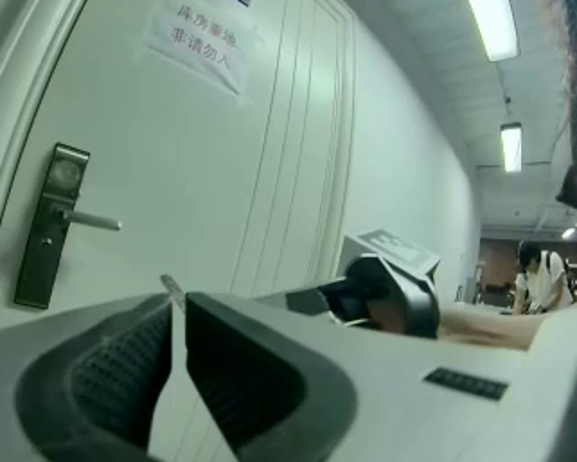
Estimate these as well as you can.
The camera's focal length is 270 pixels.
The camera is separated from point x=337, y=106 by 1.001 m.
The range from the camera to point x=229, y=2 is 0.591 m.
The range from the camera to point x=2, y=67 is 0.229 m.
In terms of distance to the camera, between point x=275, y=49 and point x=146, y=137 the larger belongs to point x=275, y=49.
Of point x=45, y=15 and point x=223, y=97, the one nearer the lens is point x=45, y=15.
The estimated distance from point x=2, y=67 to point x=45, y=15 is 0.146 m.
